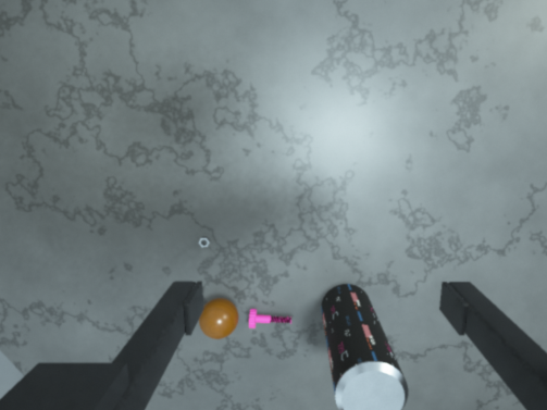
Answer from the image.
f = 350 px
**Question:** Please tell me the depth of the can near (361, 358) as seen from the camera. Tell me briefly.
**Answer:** Around 254 millimeters.

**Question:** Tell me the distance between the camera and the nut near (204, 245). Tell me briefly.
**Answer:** About 369 millimeters from the camera.

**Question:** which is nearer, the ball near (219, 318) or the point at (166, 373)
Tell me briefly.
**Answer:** I'd say the ball near (219, 318).

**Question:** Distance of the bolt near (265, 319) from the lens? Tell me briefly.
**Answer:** The depth is 375 millimeters.

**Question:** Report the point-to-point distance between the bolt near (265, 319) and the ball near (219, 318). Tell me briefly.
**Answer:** That's roughly 52 millimeters.

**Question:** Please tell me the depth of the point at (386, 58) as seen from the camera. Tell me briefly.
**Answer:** Close to 323 millimeters.

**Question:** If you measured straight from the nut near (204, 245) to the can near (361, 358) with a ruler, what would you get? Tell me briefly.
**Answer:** ~190 millimeters

